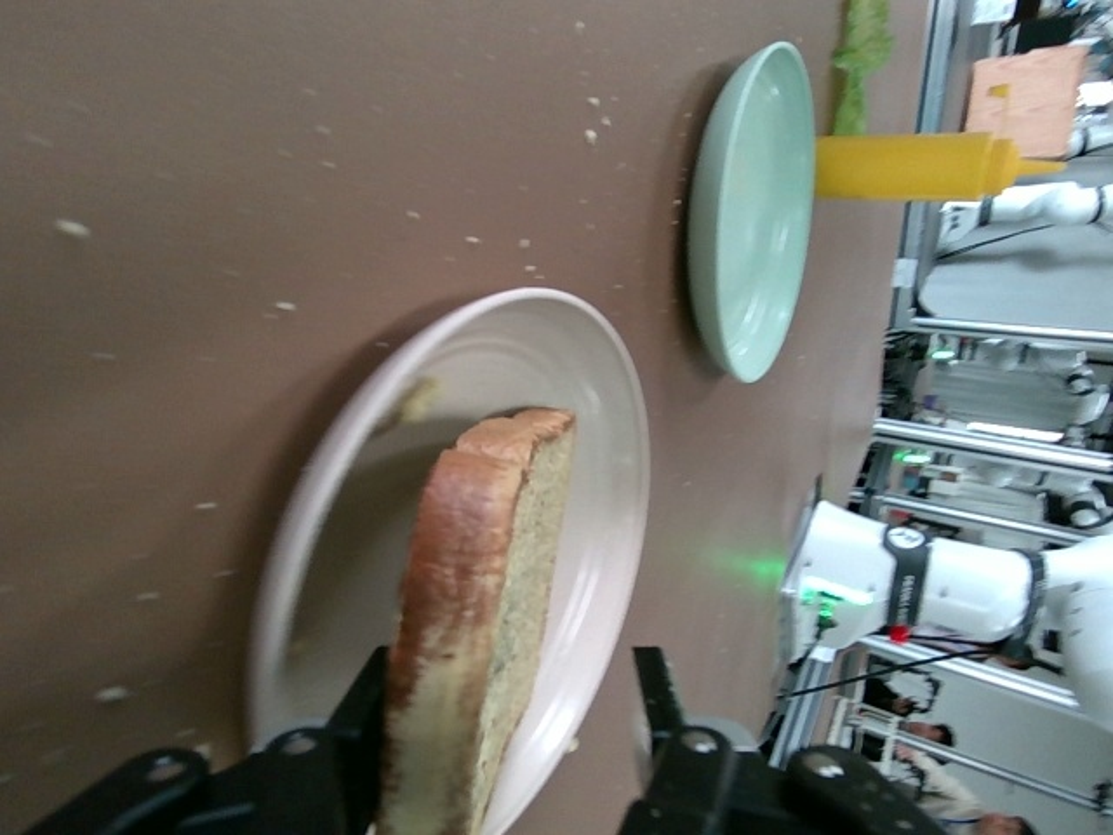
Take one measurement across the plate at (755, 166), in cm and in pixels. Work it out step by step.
Actual size ≈ 18.0 cm
Opposite edges: (732, 373), (768, 48)
Size in pixels = √((768 − 732)² + (373 − 48)²) = 327 px
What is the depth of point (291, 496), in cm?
17.2
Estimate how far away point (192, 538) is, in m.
0.153
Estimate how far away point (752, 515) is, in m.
0.625
